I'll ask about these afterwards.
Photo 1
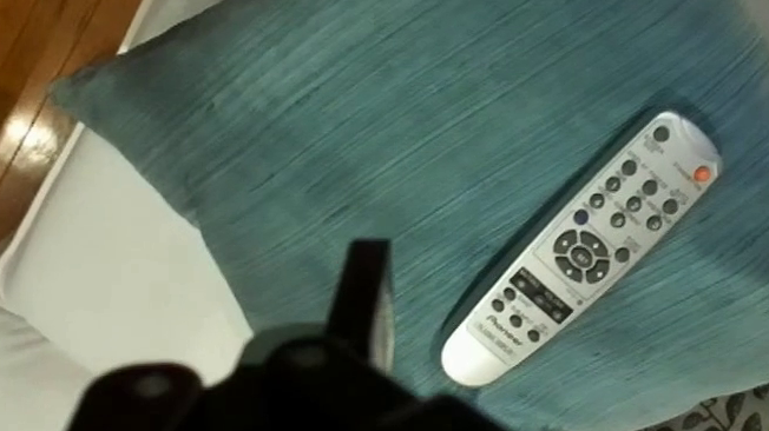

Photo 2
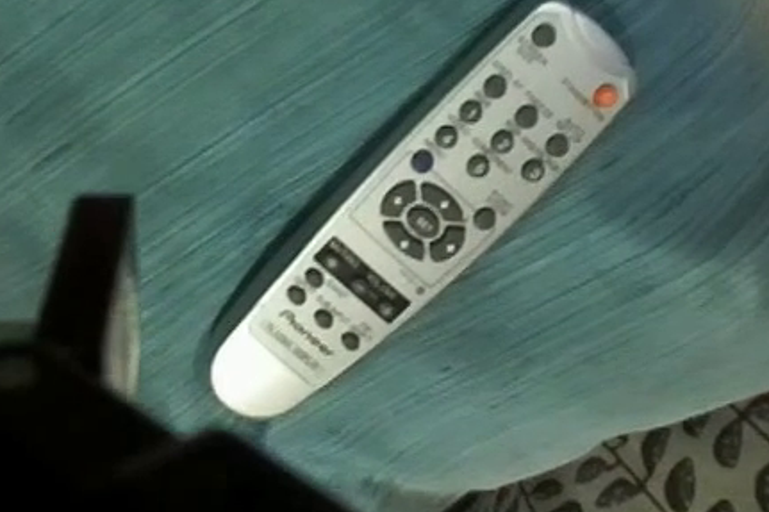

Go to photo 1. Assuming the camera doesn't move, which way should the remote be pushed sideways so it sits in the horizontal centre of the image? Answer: left
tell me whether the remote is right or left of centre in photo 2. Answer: right
